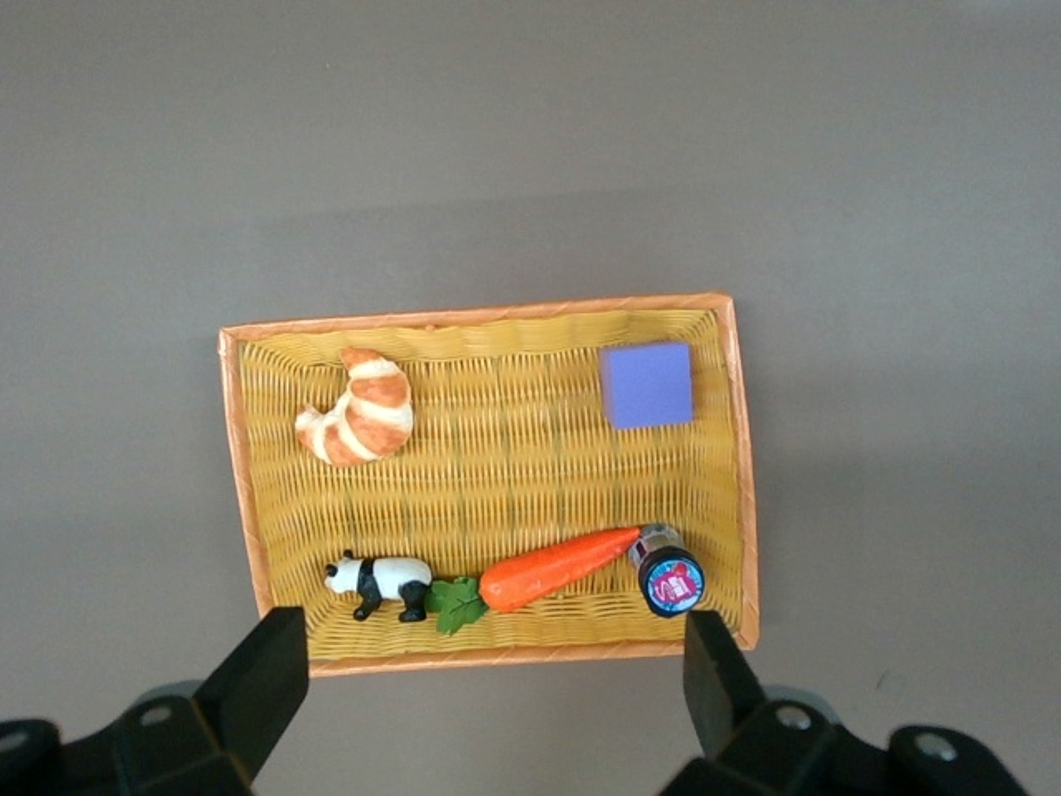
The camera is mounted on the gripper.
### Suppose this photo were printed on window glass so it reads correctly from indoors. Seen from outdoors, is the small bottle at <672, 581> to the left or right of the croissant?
left

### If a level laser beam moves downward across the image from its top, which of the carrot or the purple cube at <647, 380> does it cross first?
the purple cube

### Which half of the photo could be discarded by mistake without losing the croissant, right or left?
right

